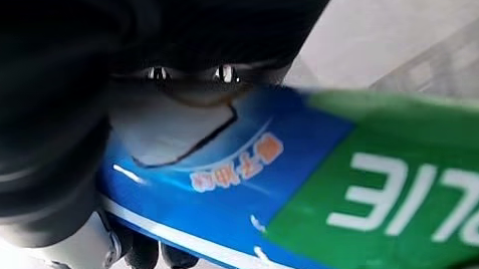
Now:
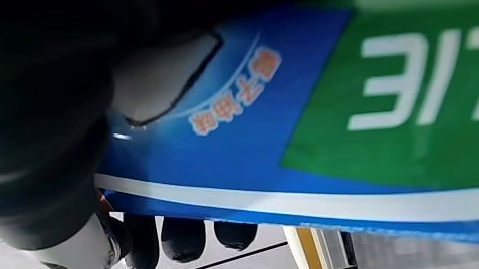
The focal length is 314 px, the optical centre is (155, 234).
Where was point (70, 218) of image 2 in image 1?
on the gripper
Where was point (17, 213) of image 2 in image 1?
on the gripper
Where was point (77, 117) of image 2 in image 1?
on the gripper
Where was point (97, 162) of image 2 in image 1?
on the gripper
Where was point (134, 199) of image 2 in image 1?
on the gripper
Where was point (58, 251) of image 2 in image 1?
on the gripper
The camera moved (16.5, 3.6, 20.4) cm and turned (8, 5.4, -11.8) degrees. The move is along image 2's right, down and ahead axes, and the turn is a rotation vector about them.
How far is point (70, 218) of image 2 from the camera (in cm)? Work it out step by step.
In image 1: it moves with the camera, so can't triangulate
Depth ≈ 8.6 cm
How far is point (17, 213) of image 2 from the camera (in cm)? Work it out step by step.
In image 1: it moves with the camera, so can't triangulate
Depth ≈ 7.4 cm
